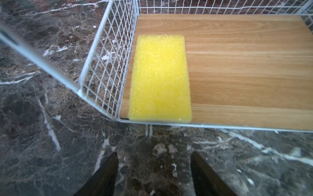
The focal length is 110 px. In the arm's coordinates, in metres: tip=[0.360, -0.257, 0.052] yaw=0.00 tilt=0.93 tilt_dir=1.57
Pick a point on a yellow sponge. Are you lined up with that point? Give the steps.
Yellow sponge: pixel (161, 77)
Where the gripper would land, going straight down: (153, 156)
Gap right in the image ≈ 0.009 m
Gap up in the image ≈ 0.080 m
Image right, in the arm's axes = (cos(yaw), sin(yaw)) = (cos(0.00), sin(0.00)) = (1.000, 0.000)
Image up, in the arm's axes = (-sin(yaw), cos(yaw)) = (0.000, 1.000)
Move = gap right * image right + gap up * image up = 0.009 * (1.000, 0.000) + 0.080 * (0.000, 1.000) = (0.009, 0.080) m
New position = tip + move = (0.360, -0.257) + (0.009, 0.080) = (0.369, -0.177) m
Length of the move = sqrt(0.009^2 + 0.080^2) = 0.081 m
Lined up (within 0.02 m)? 0.081 >= 0.02, so no
